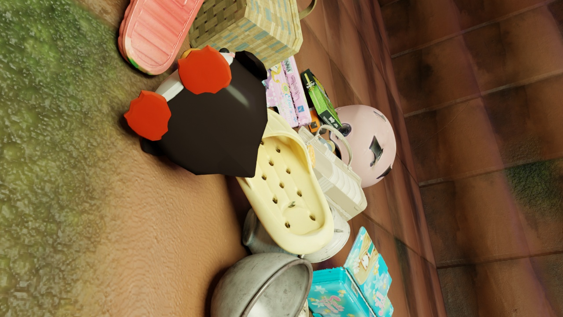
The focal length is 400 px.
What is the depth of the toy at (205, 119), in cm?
48.4
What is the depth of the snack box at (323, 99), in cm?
97.7
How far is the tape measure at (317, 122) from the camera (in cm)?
96.4
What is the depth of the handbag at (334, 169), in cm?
80.7
